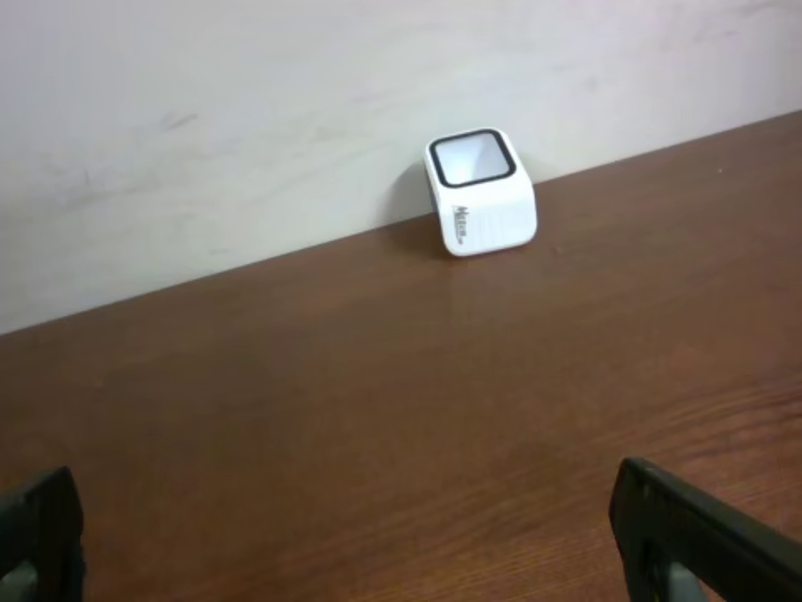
The width across the white barcode scanner works out to 8.8 centimeters.
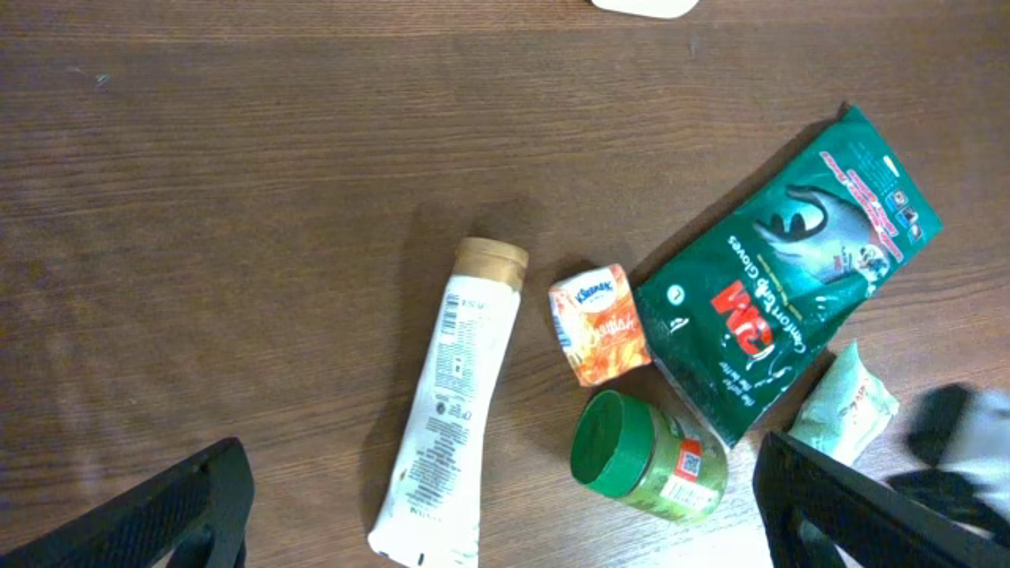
The width across the orange packet works out to 5.7 centimeters.
